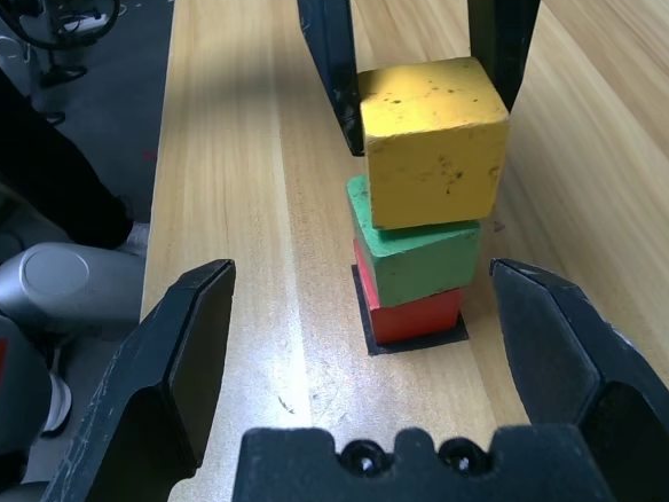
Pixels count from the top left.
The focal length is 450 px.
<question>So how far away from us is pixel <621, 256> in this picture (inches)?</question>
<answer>8.9 inches.</answer>
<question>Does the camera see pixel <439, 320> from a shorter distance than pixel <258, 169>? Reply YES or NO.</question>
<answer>YES.</answer>
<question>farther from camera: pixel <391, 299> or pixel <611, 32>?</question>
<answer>Pixel <611, 32>.</answer>
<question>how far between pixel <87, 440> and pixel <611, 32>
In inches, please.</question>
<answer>15.6 inches.</answer>
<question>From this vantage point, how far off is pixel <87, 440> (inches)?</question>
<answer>2.7 inches.</answer>
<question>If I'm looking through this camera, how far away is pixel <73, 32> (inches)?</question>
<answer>66.0 inches.</answer>
